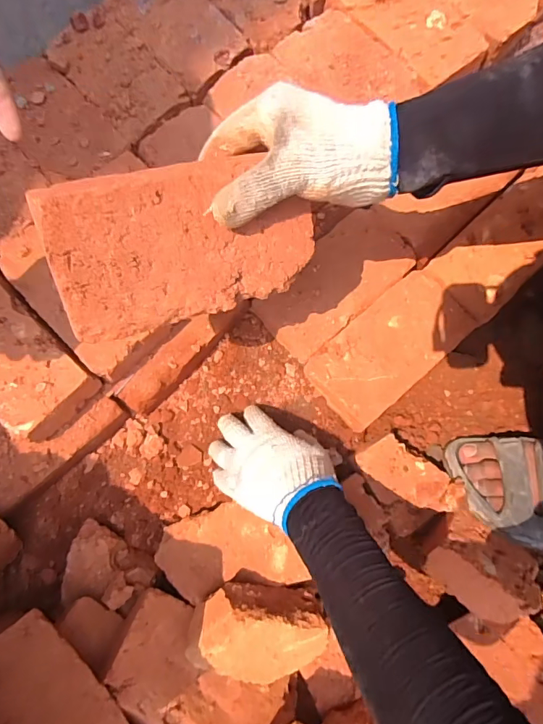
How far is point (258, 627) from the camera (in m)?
0.412
